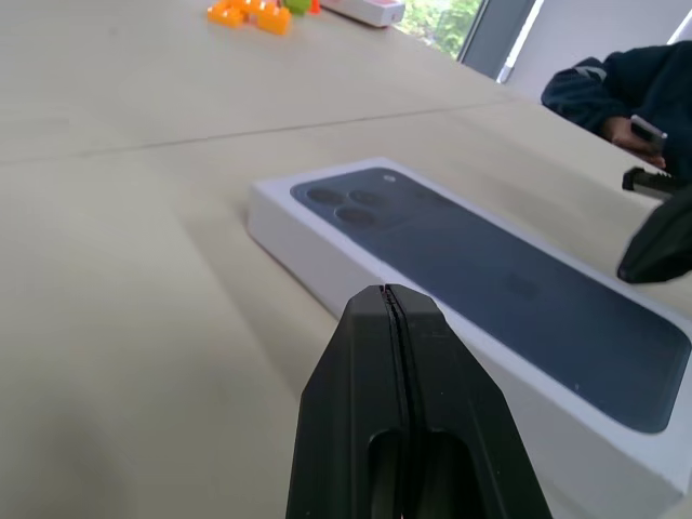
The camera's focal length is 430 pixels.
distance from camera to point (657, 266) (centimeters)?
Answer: 17.5 cm
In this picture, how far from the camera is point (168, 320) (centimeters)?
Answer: 13.1 cm
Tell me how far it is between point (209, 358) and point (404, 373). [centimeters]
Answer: 7.9 cm
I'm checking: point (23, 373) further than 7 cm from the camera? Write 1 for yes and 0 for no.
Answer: 1
